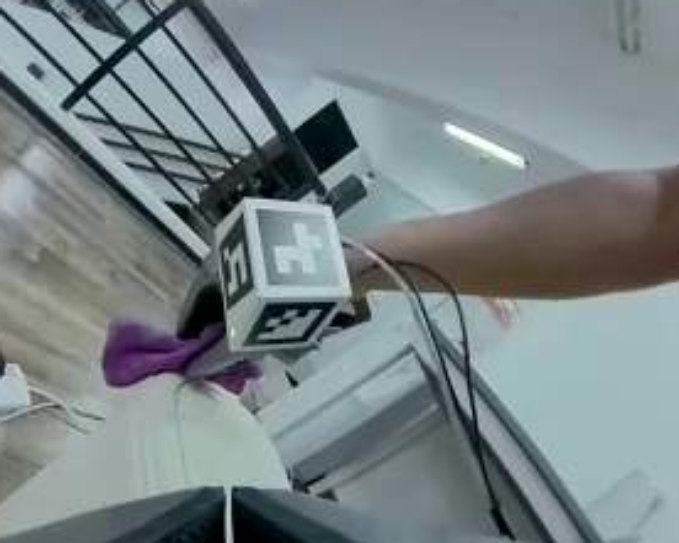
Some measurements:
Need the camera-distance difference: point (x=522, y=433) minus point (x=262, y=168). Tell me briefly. Something like -2.84 m.
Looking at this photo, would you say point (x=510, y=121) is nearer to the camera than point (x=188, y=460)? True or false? false
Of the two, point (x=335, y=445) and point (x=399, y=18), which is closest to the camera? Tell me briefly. Point (x=335, y=445), by the look of it.
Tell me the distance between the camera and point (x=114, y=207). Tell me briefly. Roughly 1.60 m from the viewpoint.
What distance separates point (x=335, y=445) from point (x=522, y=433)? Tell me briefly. ~0.82 m
